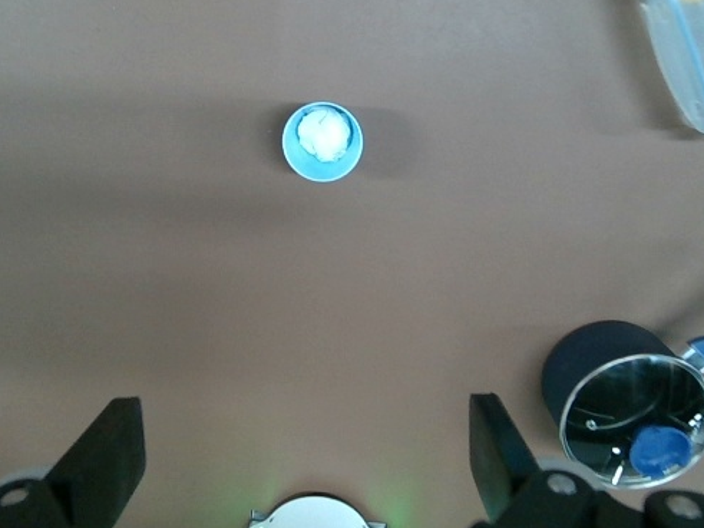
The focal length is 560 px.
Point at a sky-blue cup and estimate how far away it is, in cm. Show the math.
Pixel: (304, 162)
Edges: (283, 142), (363, 142)
Apparent span = 363 - 283 = 80 px
Real span ≈ 8.6 cm
Distance from the camera = focal length · real span / apparent span = 560 · 8.6 / 80 = 60.2 cm
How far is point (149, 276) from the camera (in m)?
0.668
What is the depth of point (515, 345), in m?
0.681
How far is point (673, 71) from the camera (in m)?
0.534
